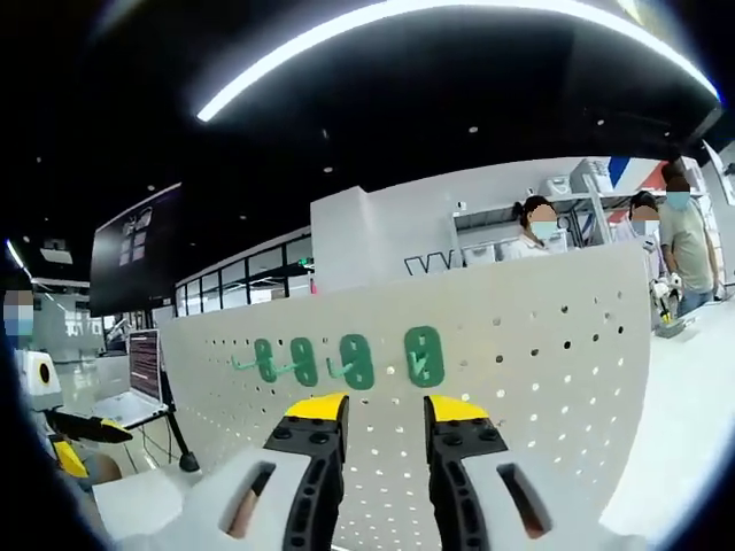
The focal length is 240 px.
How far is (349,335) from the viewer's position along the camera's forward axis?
0.181 m

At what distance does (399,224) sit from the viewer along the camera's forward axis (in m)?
2.809

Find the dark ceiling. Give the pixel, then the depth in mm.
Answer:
(345, 149), 2318 mm

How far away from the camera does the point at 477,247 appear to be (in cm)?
196.2

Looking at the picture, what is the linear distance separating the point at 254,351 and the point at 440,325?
0.185m

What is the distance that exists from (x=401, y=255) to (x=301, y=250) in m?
1.833

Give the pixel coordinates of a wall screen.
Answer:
(136, 247)

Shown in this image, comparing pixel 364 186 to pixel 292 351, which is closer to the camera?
pixel 292 351

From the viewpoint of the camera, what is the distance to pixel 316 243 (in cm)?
294.8

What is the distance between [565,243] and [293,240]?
379.1 cm

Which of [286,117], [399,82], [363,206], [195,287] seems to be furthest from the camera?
[195,287]

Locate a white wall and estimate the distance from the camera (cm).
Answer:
[379,230], 289.4 cm

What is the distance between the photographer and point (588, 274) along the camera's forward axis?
12.4 centimetres

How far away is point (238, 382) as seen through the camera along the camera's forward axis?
230mm

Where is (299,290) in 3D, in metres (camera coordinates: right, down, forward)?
(-1.321, 0.155, 3.790)

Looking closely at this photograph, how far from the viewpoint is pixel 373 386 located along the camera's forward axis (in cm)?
17.4

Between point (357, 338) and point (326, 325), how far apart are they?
0.094ft

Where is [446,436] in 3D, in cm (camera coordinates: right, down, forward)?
(2.3, 5.5, 7.1)

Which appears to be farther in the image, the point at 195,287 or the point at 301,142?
the point at 195,287

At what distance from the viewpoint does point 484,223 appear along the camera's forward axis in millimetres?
2285
